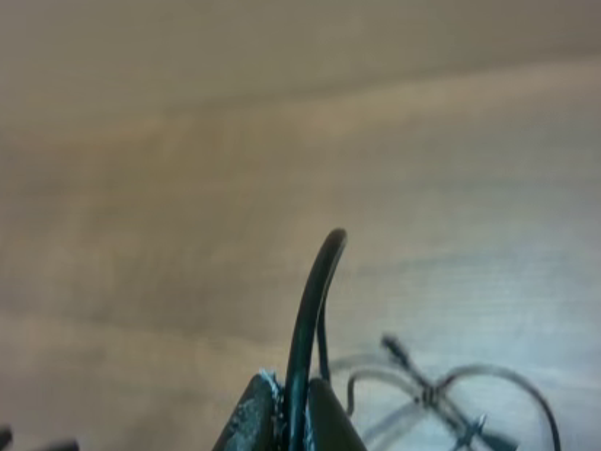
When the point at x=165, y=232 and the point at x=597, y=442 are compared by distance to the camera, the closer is the point at x=597, y=442.
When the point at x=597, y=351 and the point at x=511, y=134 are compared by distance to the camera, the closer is the point at x=597, y=351.
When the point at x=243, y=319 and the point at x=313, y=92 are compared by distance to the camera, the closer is the point at x=243, y=319.
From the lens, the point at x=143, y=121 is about 835 millimeters away.
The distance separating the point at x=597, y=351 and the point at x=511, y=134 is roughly 259 millimeters.
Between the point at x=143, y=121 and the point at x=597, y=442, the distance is 784 millimeters.
